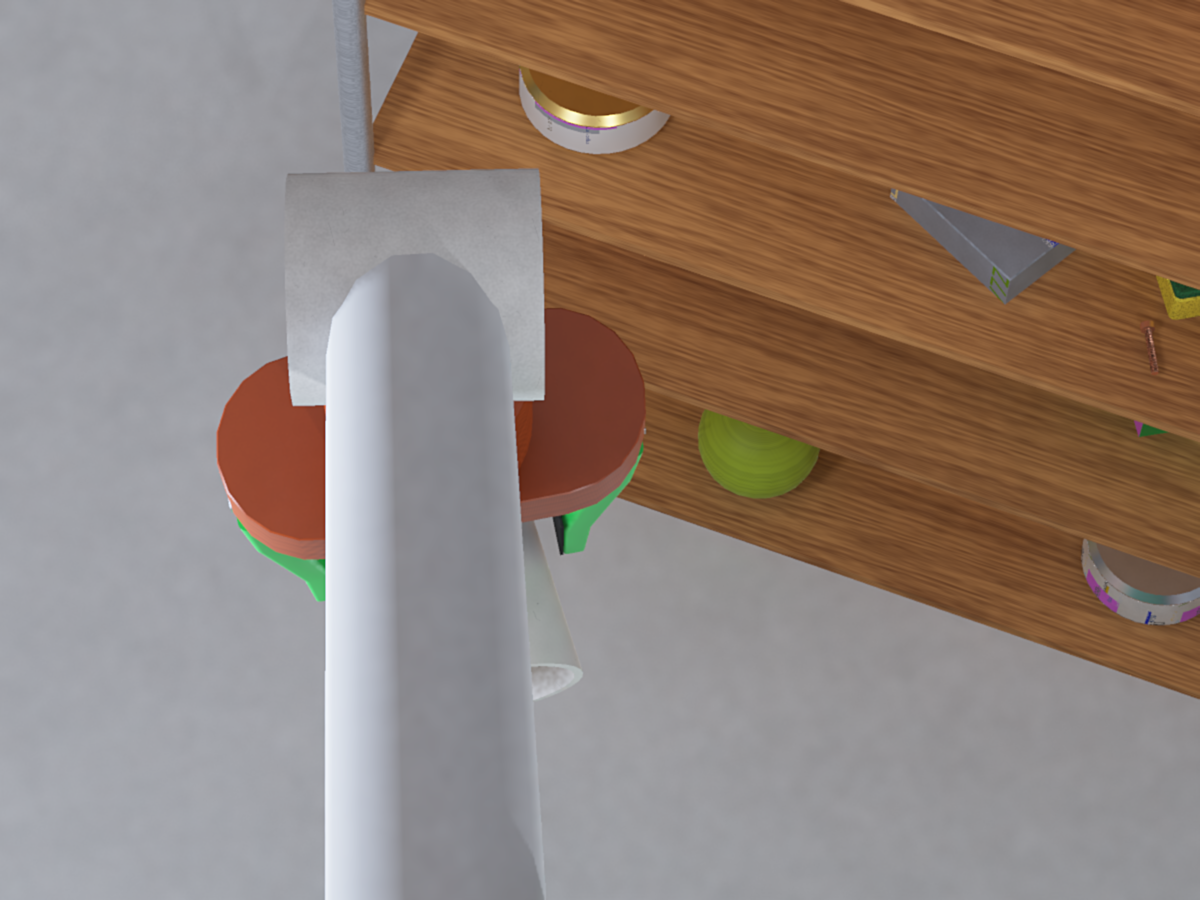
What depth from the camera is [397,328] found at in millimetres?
981

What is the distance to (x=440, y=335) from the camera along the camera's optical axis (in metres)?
0.979

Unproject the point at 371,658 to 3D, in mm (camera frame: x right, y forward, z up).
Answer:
(-51, 879, -47)

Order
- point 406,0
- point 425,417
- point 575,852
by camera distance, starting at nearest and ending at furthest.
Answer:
point 425,417
point 406,0
point 575,852

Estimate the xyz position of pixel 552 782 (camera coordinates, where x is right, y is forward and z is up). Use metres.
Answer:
(-0.027, 2.229, -0.190)

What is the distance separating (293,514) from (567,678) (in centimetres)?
19.0

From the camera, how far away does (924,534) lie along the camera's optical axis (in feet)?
7.553

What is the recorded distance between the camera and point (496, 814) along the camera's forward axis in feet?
2.741

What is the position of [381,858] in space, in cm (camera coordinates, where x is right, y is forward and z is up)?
(-4.6, 82.2, -8.6)

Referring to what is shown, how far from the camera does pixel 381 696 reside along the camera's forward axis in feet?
2.841

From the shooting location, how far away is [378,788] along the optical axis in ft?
2.760

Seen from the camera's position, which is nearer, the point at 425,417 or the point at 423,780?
the point at 423,780

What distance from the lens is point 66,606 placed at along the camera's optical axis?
227.8cm

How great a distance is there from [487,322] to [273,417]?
18.5cm

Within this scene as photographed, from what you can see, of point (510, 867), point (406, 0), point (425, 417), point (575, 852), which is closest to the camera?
point (510, 867)

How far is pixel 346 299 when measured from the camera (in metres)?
1.008

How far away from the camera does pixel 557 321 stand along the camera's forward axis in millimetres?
1178

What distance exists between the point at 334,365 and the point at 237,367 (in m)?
1.375

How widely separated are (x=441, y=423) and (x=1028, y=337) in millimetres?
1129

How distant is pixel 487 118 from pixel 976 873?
51.0cm

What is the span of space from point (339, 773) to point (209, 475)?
1.474 metres

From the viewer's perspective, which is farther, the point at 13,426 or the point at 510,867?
the point at 13,426
